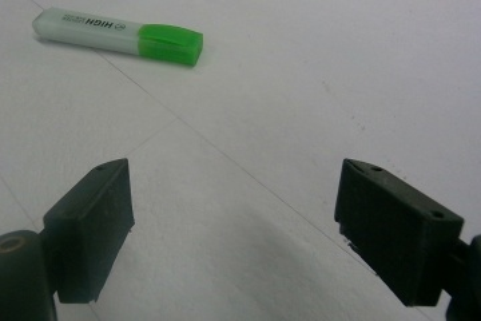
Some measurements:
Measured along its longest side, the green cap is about 1.6 inches.
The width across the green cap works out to 0.9 inches.
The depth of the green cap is 7.4 inches.
